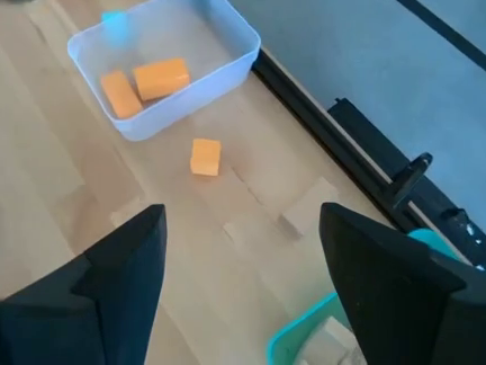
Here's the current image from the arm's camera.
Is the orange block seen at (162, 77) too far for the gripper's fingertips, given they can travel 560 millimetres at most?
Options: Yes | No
No

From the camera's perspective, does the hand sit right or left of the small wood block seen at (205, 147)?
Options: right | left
right

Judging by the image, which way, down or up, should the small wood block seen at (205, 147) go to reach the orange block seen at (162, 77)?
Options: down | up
up

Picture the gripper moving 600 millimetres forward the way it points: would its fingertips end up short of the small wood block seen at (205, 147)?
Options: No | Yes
No

